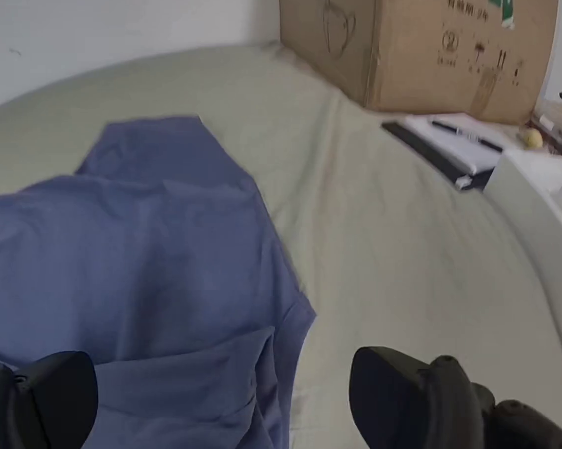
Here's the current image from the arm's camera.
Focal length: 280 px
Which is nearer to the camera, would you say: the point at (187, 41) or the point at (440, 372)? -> the point at (440, 372)
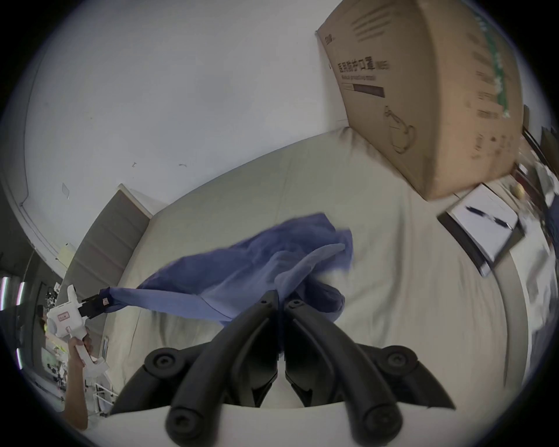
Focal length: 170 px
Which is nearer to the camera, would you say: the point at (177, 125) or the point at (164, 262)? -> the point at (164, 262)
